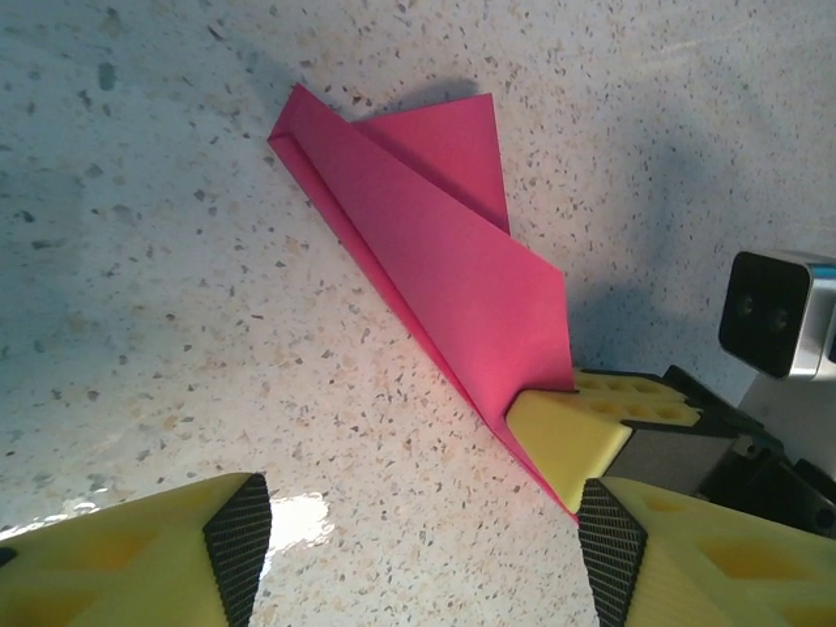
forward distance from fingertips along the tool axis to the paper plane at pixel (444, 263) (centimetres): 7.7
